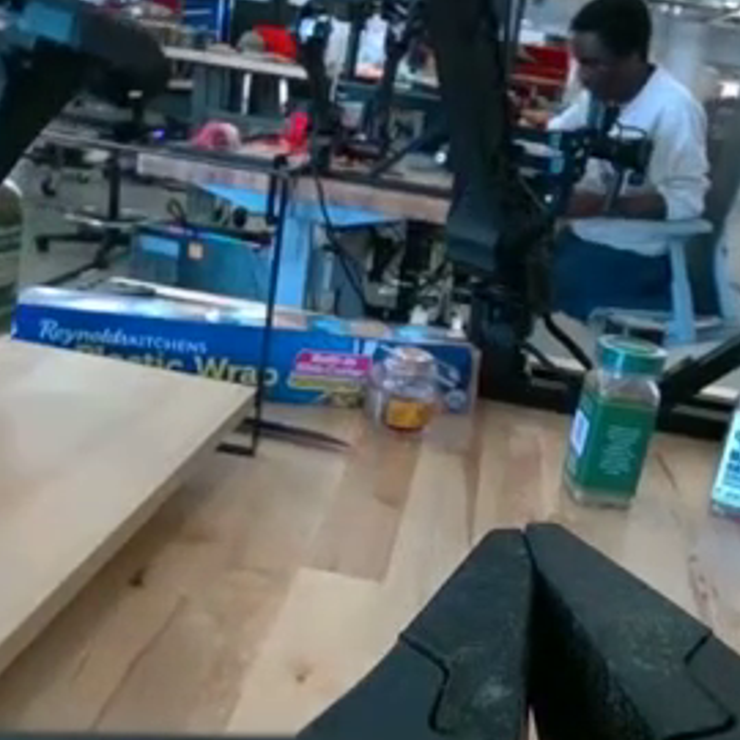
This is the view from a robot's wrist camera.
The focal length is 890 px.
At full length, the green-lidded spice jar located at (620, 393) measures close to 11.1 centimetres.
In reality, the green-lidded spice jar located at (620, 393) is 4.9 centimetres wide.
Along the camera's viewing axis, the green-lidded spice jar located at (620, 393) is 56.9 centimetres out.
